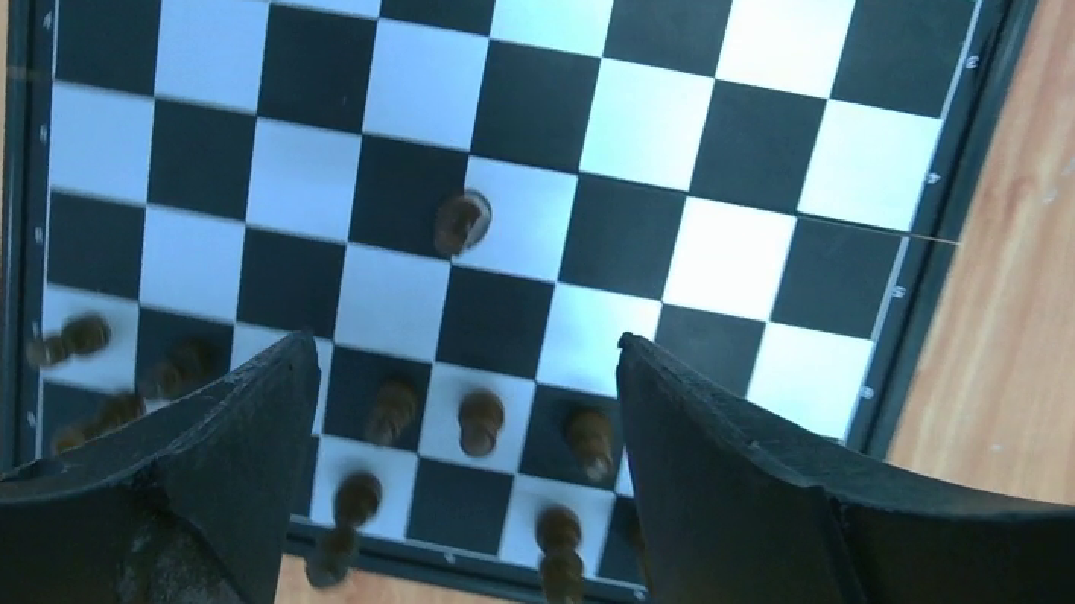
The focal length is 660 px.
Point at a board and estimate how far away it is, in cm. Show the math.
Location: (697, 72)
Endpoints: (14, 260), (948, 260)
Size in pixels = 948 − 14 = 934 px
Real size ≈ 31.4 cm
Distance = focal length × real size / size in pixels = 660 × 31.4 / 934 = 22.2 cm
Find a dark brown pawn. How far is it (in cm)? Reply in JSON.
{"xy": [356, 499], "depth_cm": 23.1}
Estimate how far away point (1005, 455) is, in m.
0.241
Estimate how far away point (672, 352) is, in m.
0.221
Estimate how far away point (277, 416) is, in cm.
11.4
